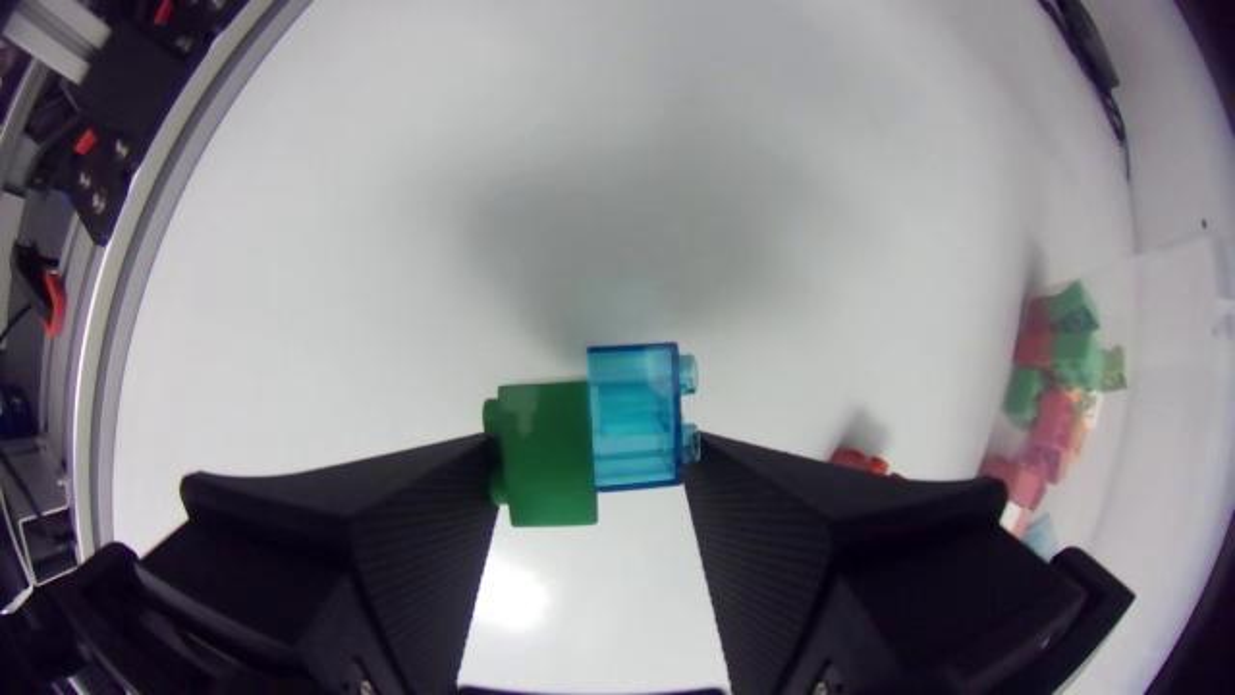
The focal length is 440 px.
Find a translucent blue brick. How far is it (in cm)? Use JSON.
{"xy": [641, 377], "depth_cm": 10.9}
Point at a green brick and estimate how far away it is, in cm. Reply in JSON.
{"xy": [537, 423], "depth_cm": 10.6}
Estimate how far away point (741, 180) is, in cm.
17.3
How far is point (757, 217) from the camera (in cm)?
17.3
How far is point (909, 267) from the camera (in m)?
0.181
